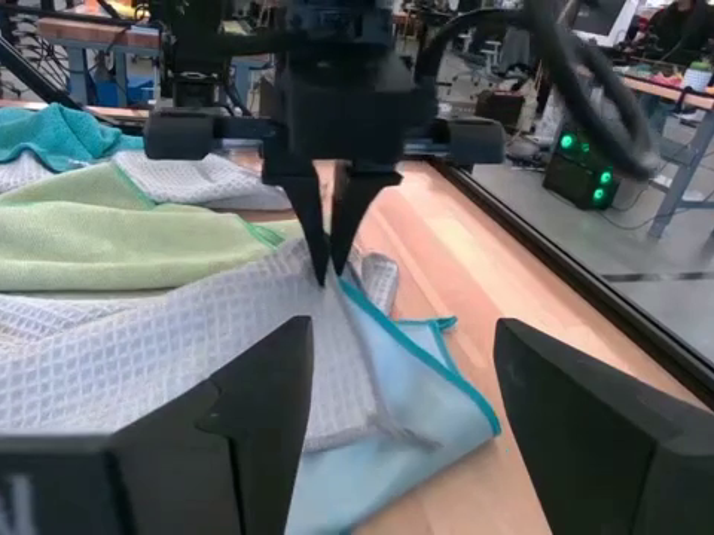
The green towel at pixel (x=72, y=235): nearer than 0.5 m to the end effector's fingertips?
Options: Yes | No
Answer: Yes
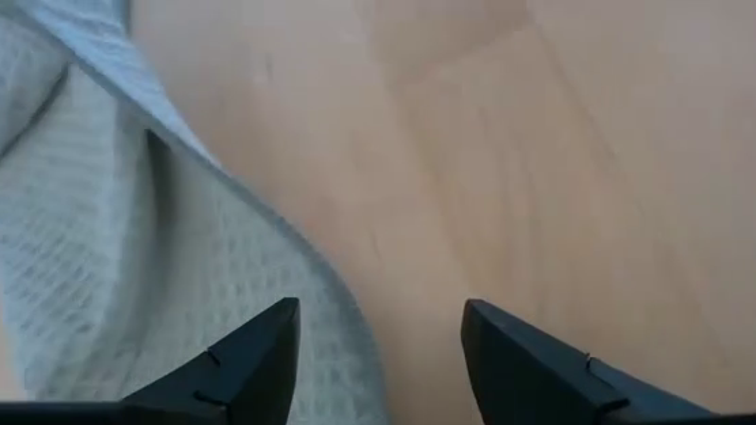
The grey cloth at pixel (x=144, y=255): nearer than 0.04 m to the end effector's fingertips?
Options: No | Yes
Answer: No
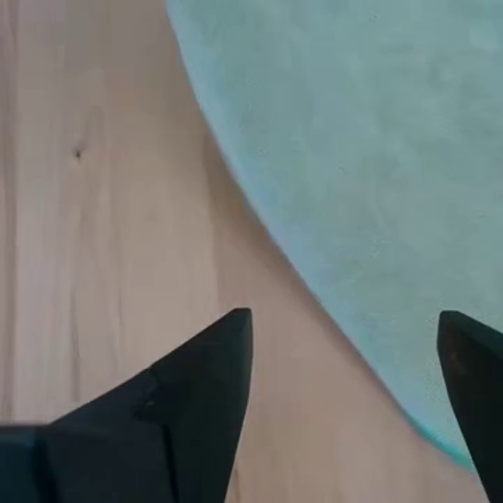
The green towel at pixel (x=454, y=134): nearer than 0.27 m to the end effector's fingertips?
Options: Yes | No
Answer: Yes
